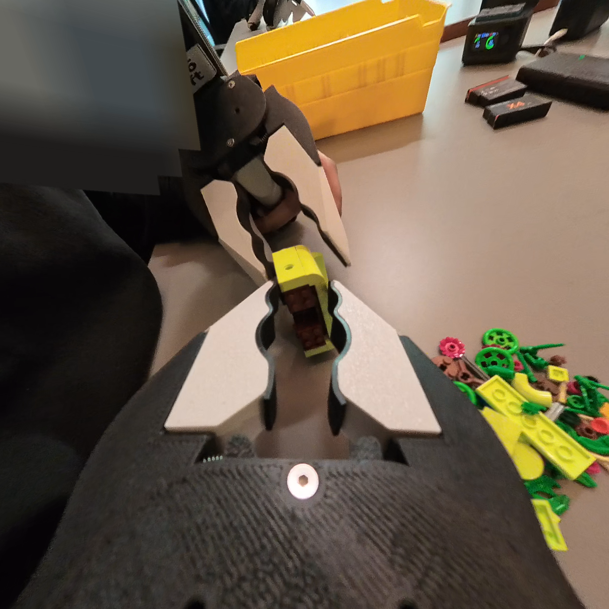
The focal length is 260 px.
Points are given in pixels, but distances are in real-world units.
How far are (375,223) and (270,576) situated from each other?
26.3cm

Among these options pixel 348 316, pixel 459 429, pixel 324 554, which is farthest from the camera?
pixel 348 316

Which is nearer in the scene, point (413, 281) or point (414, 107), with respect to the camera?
point (413, 281)

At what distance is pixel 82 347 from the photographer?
18.9 cm

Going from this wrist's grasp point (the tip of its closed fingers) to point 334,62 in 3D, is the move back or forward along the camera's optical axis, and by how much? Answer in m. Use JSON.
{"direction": "forward", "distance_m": 0.157}

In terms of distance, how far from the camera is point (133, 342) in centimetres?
21.2

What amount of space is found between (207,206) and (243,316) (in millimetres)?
117

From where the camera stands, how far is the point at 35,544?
0.129 meters

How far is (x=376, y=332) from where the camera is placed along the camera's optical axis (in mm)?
94

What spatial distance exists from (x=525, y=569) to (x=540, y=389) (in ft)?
0.482

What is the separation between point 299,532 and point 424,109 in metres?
0.494

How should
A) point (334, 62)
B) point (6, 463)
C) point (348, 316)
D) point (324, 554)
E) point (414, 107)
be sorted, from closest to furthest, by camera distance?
point (324, 554), point (348, 316), point (6, 463), point (334, 62), point (414, 107)

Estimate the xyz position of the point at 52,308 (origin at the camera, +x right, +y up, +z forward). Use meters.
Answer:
(-0.177, -0.003, 0.179)

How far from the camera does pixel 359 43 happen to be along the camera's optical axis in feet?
0.972

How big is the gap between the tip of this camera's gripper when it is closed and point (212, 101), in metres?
0.147

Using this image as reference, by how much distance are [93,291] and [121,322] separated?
0.031 m

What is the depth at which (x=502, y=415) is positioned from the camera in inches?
5.00

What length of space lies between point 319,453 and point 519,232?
235 millimetres

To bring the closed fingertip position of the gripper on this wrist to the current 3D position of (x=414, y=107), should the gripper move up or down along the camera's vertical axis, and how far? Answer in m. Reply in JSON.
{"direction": "up", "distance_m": 0.262}

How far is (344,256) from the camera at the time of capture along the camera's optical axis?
161mm

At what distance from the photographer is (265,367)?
8.0cm

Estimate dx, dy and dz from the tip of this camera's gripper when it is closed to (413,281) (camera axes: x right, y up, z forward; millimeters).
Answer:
(89, 4, 56)

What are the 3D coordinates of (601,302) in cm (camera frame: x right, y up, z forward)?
(19.4, 0.1, 16.7)

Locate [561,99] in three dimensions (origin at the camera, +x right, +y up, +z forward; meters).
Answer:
(0.311, 0.248, 0.309)

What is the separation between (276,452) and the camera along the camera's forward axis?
0.159 metres

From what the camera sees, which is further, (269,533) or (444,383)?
(444,383)

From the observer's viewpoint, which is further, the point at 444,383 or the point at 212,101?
the point at 212,101
